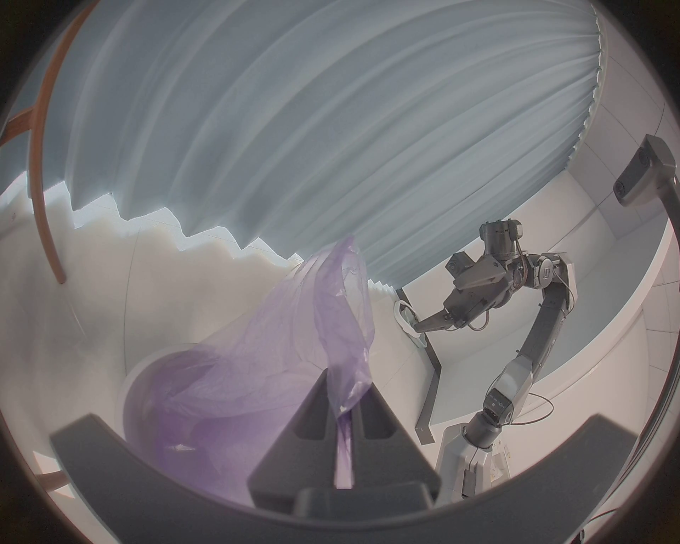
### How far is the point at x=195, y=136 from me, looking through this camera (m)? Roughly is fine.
0.32 m or so.

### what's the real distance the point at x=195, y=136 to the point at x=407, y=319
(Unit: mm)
Just about 1841 mm.

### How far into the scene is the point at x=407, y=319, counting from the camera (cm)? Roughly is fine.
165 cm.

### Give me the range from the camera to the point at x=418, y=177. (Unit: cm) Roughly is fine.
Its depth is about 69 cm.

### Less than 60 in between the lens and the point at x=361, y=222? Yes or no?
Yes

